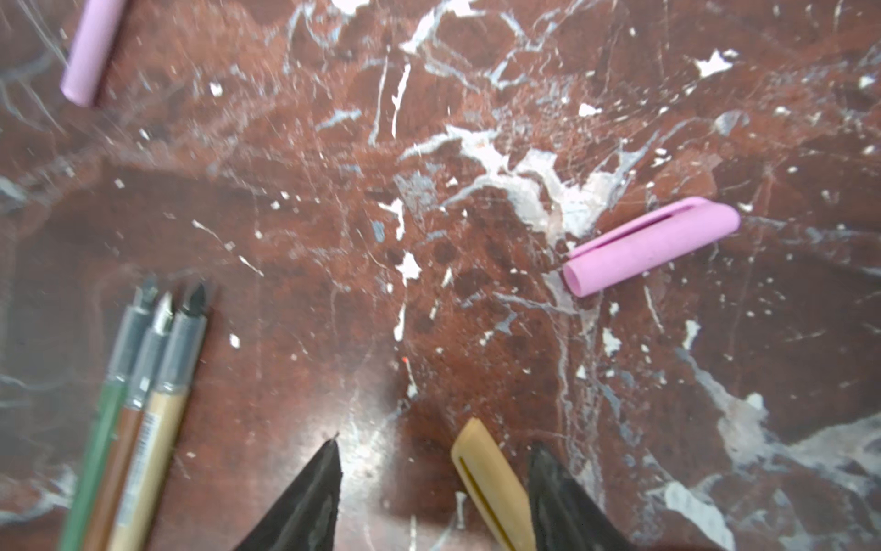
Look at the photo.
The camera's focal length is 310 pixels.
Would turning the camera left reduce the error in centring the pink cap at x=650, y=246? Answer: no
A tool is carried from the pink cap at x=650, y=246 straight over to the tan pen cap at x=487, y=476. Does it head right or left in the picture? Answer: left
